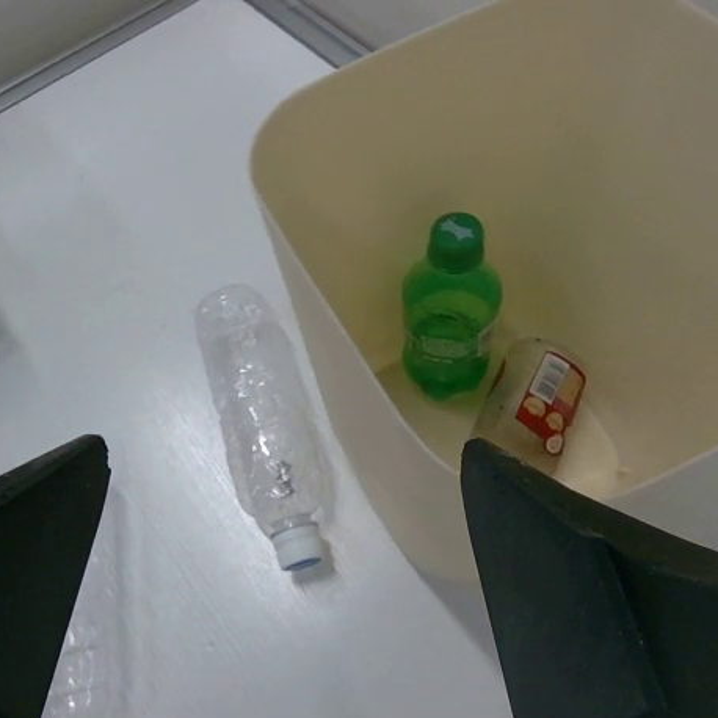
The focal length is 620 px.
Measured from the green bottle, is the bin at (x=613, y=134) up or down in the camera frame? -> up
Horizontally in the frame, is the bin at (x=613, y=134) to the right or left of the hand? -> right
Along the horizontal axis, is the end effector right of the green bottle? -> No
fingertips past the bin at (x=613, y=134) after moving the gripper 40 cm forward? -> Yes
